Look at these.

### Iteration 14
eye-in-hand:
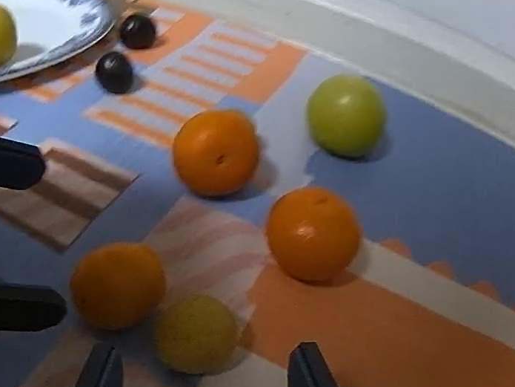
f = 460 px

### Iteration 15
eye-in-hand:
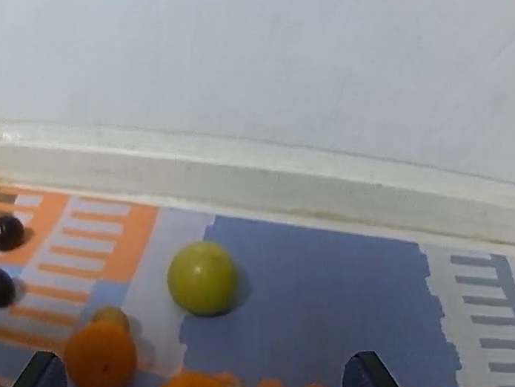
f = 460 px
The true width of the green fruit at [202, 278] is 4.8 centimetres.
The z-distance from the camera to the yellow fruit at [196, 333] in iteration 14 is 14.6 centimetres.
